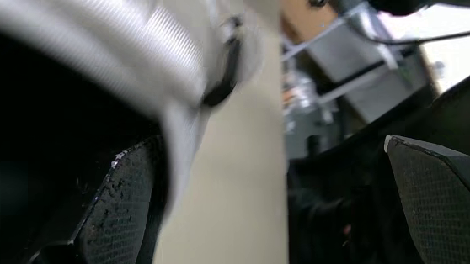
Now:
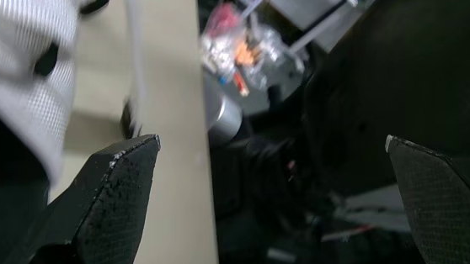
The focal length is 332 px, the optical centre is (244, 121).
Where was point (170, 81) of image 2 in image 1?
[260, 127]
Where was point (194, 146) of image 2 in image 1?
[276, 197]
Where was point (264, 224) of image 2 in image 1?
out of view
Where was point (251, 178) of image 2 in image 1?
[300, 233]
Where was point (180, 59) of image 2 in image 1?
[268, 105]
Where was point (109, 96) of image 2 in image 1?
[214, 134]
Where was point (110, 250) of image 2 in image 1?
on the gripper
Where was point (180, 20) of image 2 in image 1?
[269, 66]
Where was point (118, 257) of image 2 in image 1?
on the gripper
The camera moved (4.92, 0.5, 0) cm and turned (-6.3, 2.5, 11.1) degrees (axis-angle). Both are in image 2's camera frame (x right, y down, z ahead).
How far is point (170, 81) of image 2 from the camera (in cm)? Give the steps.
In image 1: (260, 127)
Lens distortion: small
With the camera's turn undone = (260, 127) rotated by (6.3, -2.5, -11.1) degrees = (243, 89)
Parallax in x = 243 - 170 = 73 px
Pixels from centre = 243 - 244 = -1 px
Depth = (focal length × move right - pixels from centre × move ahead) / parallax = (332 × 4.92 - (-1) × 0) / 73 = (1633.44 - 0) / 73 = 1633.44 / 73 = 22.4 cm
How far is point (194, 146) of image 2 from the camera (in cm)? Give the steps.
In image 1: (276, 197)
Lens distortion: small
With the camera's turn undone = (276, 197) rotated by (6.3, -2.5, -11.1) degrees = (271, 153)
Parallax in x = 271 - 194 = 77 px
Pixels from centre = 271 - 244 = 27 px
Depth = (focal length × move right - pixels from centre × move ahead) / parallax = (332 × 4.92 - 27 × 0) / 77 = (1633.44 - 0) / 77 = 1633.44 / 77 = 21.2 cm
